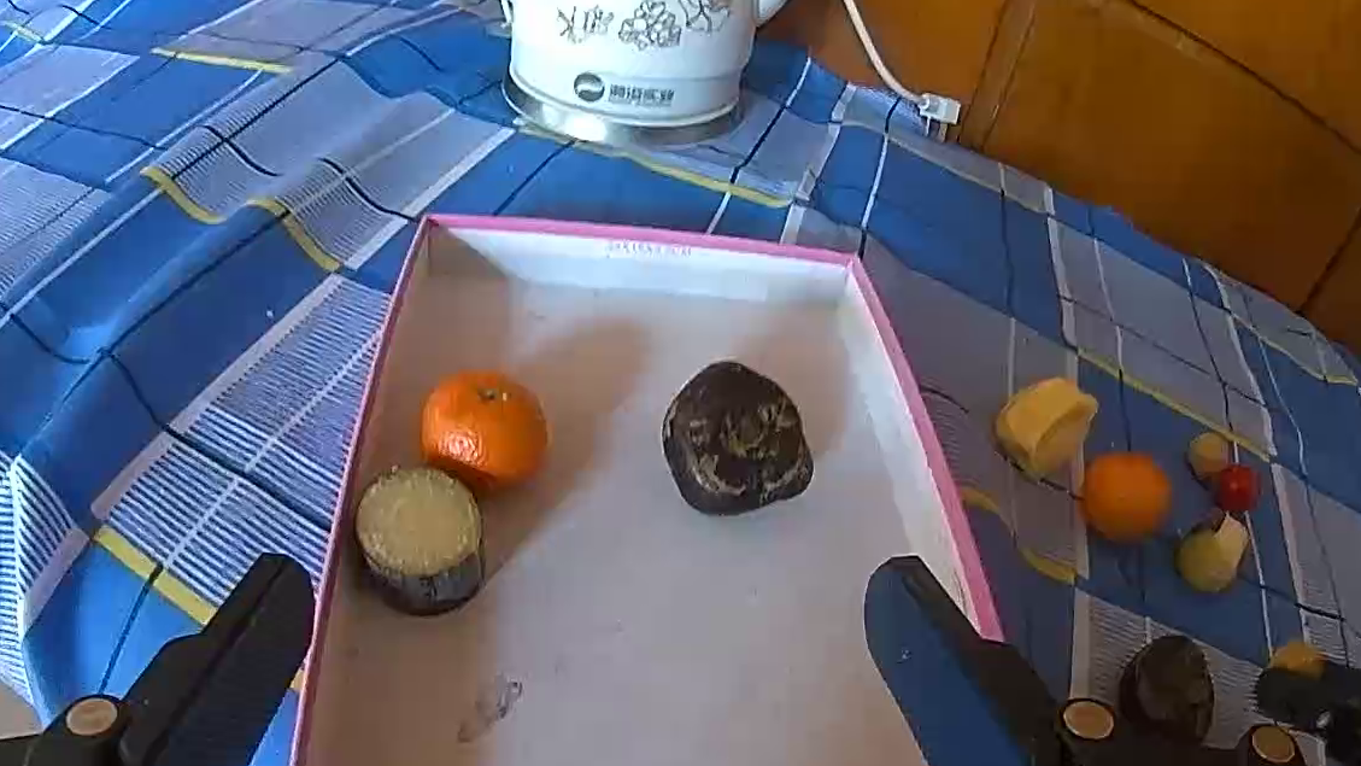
**Does the dark lumpy fruit located at (729, 433) measure wider than 1.2 inches? (Y/N)**
Y

**I need the dark lumpy fruit located at (729, 433) at the blue checked cloth located at (81, 258). Do I move it left or right in the picture?**
left

**Determine whether the dark lumpy fruit located at (729, 433) is down or up from the blue checked cloth located at (81, 258) in the image.**
down

